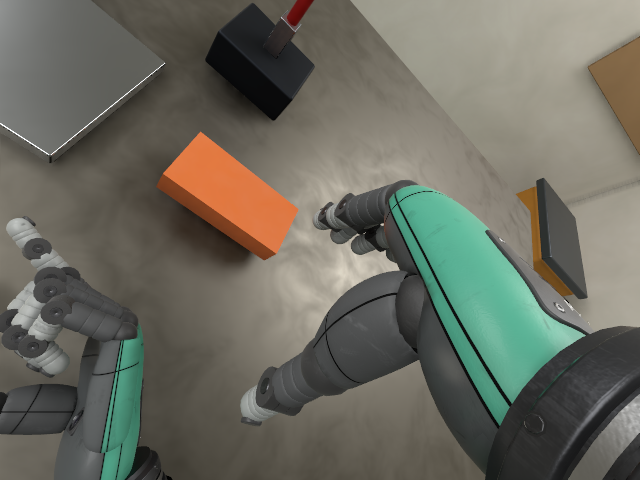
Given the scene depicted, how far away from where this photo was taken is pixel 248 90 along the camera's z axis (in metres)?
0.46

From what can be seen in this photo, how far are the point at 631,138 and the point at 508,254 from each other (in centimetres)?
277.4

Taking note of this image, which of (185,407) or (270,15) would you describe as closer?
(185,407)

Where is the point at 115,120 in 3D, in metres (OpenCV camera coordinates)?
(-0.218, -0.128, 0.354)

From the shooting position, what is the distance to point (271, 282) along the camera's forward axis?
0.41 m

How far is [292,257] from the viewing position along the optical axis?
43.8cm

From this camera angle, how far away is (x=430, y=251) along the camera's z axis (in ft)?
0.32

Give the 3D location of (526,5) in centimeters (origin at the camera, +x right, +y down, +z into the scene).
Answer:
(108.7, -123.4, 174.2)

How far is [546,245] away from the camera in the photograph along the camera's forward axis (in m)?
1.80

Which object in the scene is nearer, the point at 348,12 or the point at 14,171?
the point at 14,171

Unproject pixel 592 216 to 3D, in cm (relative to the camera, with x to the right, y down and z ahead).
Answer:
(194.1, -16.7, 235.7)

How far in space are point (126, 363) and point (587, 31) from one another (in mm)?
2469

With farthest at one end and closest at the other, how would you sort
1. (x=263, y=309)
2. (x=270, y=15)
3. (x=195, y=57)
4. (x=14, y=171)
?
1. (x=270, y=15)
2. (x=195, y=57)
3. (x=263, y=309)
4. (x=14, y=171)

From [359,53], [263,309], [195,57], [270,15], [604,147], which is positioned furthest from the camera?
[604,147]

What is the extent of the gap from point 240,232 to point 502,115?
2.42 meters

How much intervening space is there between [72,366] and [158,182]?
0.18 m

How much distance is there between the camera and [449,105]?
2.28 metres

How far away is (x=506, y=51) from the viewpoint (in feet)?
6.33

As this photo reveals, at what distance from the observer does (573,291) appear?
1894 millimetres

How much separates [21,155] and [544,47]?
94.58 inches

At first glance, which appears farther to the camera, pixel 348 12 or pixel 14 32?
pixel 348 12

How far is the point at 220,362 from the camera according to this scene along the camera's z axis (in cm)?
34.3

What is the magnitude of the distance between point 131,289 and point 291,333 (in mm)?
182
